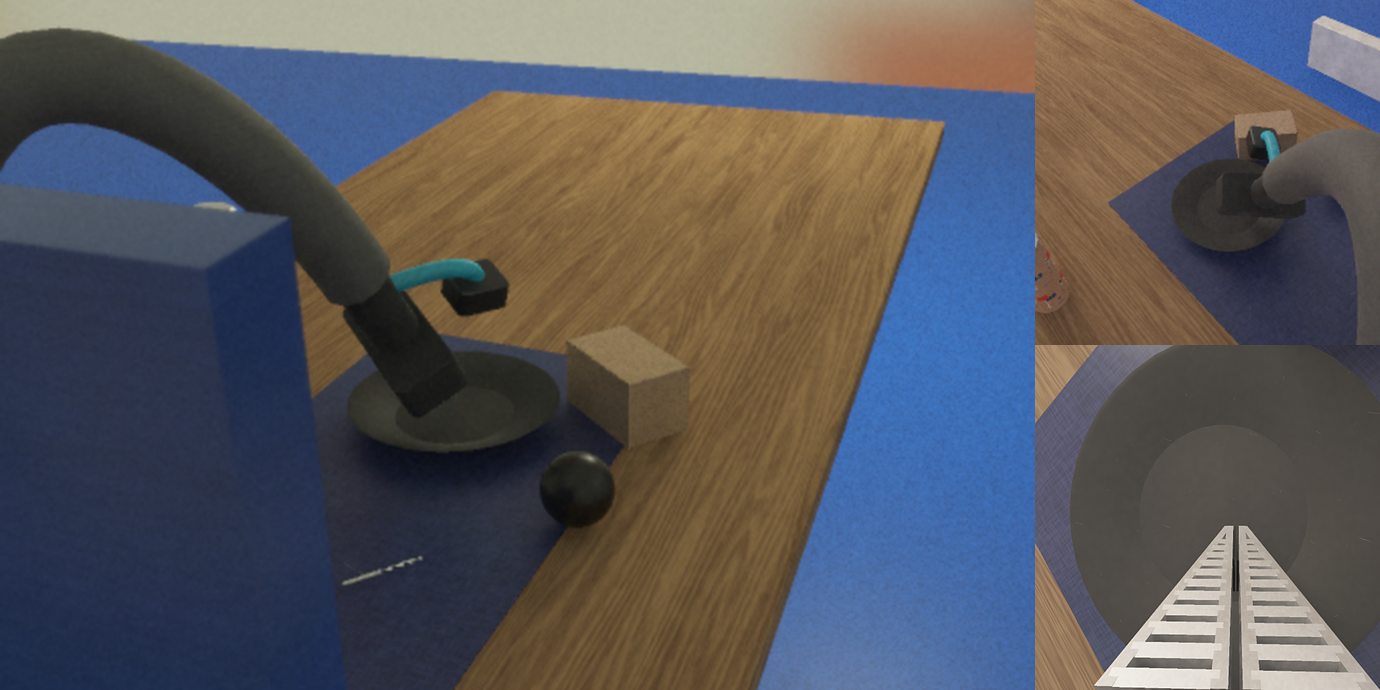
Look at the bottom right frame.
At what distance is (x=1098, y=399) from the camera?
16.0cm

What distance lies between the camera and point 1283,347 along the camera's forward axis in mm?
95

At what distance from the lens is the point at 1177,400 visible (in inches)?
4.90

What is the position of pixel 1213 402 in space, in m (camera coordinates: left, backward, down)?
(-0.004, -0.119, -0.062)

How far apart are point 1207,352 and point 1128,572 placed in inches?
5.10

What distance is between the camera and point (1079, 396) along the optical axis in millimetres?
166

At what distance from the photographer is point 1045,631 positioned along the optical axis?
0.19 metres

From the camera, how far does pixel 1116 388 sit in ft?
0.42

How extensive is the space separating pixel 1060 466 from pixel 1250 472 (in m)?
0.14

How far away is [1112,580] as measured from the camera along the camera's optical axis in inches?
5.51

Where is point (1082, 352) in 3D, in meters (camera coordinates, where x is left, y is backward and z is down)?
(0.088, -0.166, -0.117)

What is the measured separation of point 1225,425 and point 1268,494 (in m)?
0.04

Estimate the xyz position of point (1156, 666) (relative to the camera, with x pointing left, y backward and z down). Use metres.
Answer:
(0.010, -0.046, 0.030)

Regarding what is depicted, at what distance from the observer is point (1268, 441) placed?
0.11 meters

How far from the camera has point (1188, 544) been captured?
0.13 m

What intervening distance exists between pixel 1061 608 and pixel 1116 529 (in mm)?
88

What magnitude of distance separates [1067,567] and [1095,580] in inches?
1.91
